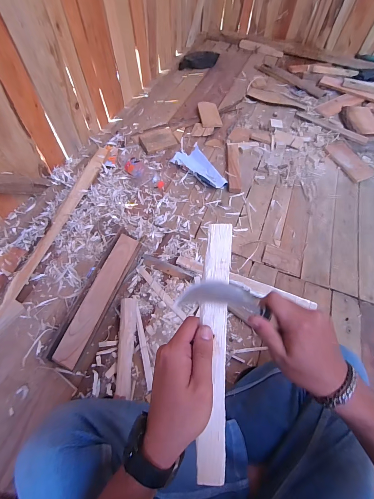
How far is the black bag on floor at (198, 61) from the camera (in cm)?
157.8
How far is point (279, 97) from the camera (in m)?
1.43
